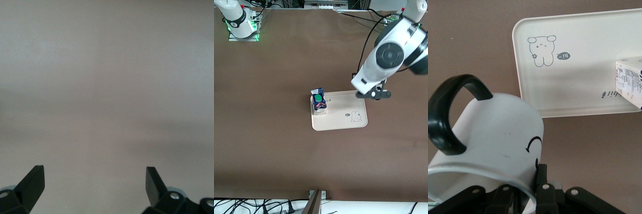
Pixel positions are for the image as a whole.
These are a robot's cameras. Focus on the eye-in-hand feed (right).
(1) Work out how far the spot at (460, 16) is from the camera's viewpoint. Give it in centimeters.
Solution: About 36.3 cm from the camera.
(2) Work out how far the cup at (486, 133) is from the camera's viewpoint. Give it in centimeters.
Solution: About 12.8 cm from the camera.
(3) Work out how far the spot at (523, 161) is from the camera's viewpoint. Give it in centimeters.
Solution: About 13.2 cm from the camera.
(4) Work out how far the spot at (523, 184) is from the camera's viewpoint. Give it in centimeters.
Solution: About 12.2 cm from the camera.
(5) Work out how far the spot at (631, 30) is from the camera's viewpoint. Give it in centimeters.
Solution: About 34.2 cm from the camera.
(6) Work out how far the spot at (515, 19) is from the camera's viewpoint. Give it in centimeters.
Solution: About 35.5 cm from the camera.
